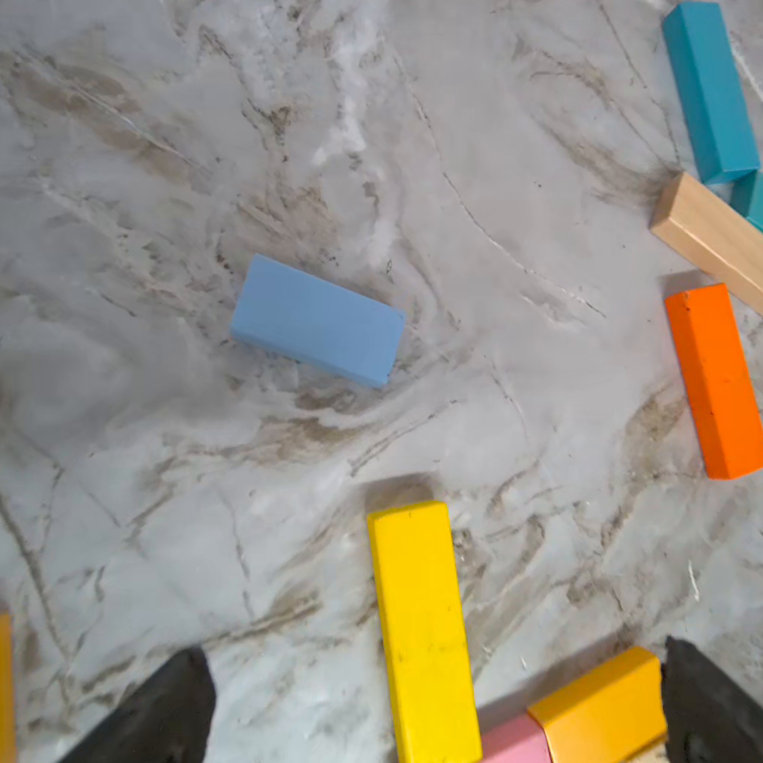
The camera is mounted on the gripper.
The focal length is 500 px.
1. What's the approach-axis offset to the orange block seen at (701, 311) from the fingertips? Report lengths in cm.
Approximately 17.7 centimeters
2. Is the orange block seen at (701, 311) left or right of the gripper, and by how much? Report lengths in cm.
13.2 centimeters right
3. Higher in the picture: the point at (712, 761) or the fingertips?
The fingertips
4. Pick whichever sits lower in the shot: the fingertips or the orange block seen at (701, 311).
The fingertips
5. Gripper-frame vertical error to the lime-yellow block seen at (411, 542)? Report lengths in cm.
4.7 centimeters down
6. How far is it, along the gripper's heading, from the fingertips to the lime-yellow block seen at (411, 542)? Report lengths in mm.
Approximately 82 millimeters
